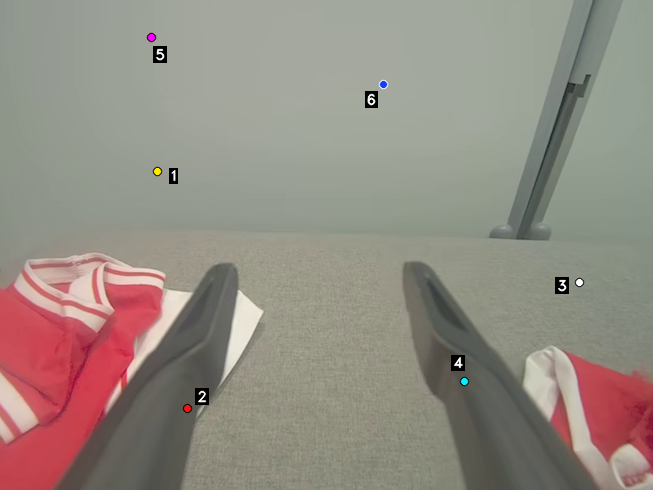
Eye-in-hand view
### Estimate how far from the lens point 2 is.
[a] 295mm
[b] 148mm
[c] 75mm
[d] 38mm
[c] 75mm

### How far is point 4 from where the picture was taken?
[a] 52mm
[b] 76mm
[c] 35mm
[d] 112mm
[b] 76mm

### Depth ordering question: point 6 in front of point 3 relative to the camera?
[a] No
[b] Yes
[a] No

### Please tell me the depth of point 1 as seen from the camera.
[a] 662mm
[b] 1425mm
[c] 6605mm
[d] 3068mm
[a] 662mm

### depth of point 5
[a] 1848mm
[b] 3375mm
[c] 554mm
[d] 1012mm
[c] 554mm

